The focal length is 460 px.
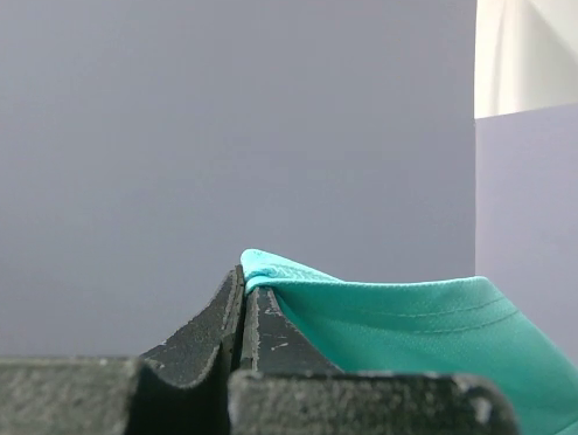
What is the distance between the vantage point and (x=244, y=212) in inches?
31.20

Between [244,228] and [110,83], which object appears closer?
[110,83]

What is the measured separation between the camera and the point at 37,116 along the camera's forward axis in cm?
63.9

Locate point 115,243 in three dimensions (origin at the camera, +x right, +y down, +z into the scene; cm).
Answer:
(-27.0, 4.1, 69.5)

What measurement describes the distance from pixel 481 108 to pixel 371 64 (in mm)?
337

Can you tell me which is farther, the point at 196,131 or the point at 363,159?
the point at 363,159

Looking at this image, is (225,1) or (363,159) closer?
(225,1)

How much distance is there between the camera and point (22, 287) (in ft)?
2.098

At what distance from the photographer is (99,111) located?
67.8cm

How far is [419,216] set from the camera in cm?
98.1

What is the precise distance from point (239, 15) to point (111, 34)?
218mm

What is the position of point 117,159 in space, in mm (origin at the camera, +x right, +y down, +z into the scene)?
(-264, -89, 692)

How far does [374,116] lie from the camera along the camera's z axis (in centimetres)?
91.2

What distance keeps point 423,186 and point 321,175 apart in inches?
9.90

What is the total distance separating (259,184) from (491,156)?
57.0cm

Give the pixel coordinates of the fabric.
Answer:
(422, 332)

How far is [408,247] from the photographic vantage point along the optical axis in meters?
0.970

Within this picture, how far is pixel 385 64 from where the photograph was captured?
91.8 cm
